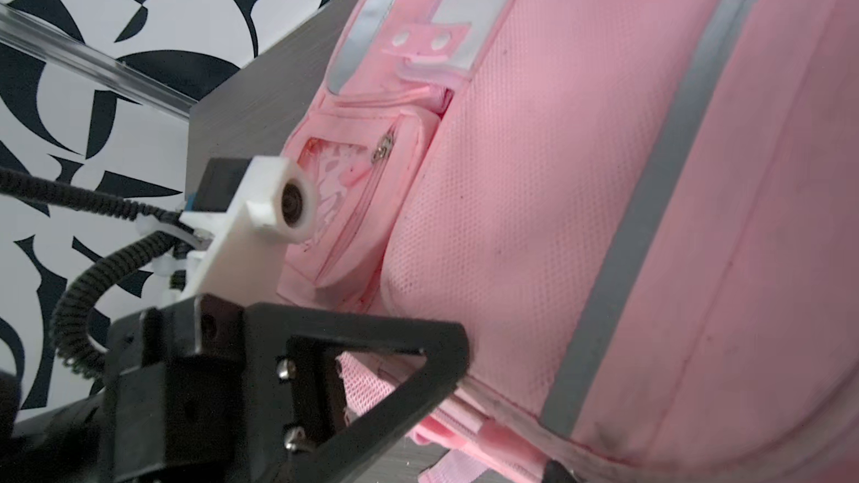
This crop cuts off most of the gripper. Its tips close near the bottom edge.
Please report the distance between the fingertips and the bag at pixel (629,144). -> around 11.2cm
